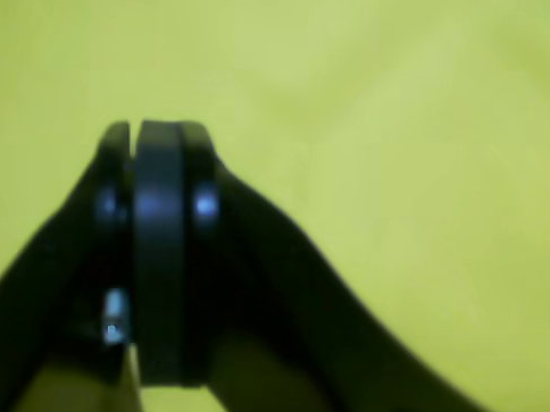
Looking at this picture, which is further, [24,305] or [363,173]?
[363,173]

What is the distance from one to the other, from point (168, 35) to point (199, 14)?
0.015 m

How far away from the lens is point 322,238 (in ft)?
0.736

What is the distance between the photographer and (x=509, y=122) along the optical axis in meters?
0.267

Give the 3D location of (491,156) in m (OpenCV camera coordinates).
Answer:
(0.082, -0.020, 0.260)

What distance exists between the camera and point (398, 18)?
0.259 metres

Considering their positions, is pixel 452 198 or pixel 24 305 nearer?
pixel 24 305

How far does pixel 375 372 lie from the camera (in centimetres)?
6.8

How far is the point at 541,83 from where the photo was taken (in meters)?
0.279

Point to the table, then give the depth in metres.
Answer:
[458,64], 0.265 metres

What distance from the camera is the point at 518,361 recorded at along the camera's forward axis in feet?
0.796

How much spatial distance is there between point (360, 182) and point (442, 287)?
4.7 cm

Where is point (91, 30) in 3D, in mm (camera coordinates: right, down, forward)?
(-64, -62, 209)

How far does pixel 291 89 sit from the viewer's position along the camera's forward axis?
9.21 inches

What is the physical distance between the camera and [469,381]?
0.765 feet

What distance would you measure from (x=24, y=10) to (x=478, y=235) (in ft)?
0.605

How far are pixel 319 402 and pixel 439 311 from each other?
179mm
